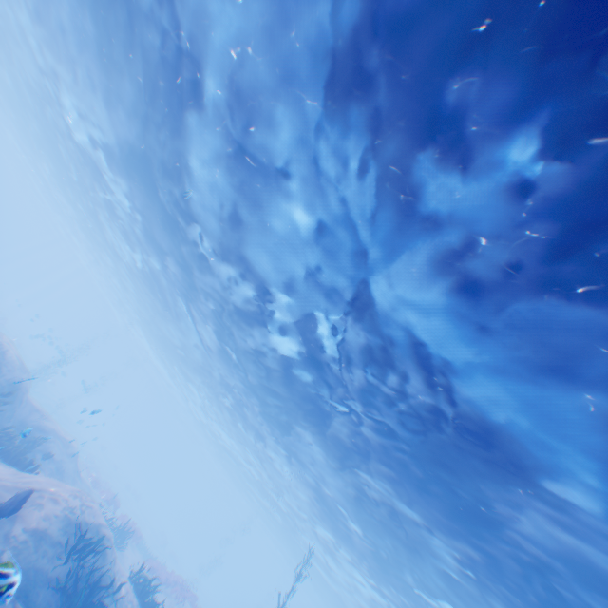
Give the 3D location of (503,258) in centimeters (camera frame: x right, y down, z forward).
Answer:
(407, -92, 621)

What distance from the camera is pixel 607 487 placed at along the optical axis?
6941 mm

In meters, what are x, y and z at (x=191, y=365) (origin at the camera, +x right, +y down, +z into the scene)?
(-12.39, 6.75, 33.47)

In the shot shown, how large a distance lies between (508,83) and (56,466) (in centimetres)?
2424

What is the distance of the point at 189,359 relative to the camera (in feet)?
107

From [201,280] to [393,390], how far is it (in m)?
13.3

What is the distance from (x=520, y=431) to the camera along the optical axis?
7.87 m

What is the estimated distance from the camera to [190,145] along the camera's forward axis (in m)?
12.5

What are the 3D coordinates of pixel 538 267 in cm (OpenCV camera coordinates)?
(450, -70, 585)

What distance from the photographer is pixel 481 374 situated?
789cm

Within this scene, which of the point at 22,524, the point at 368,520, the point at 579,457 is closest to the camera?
the point at 579,457

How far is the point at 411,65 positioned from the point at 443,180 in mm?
2192

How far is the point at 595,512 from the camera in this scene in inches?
294

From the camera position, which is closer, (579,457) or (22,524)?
(579,457)

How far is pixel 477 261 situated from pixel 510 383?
3.23 m

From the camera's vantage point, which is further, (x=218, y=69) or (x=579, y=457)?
(x=218, y=69)

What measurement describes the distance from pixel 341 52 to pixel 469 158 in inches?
142

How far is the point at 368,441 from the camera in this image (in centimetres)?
1373

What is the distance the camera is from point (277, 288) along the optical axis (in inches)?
510

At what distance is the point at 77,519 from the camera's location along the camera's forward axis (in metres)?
10.8

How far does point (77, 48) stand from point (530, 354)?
2380 centimetres

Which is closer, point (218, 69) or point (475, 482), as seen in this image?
point (218, 69)

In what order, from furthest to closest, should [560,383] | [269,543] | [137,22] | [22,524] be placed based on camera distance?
[269,543]
[137,22]
[22,524]
[560,383]
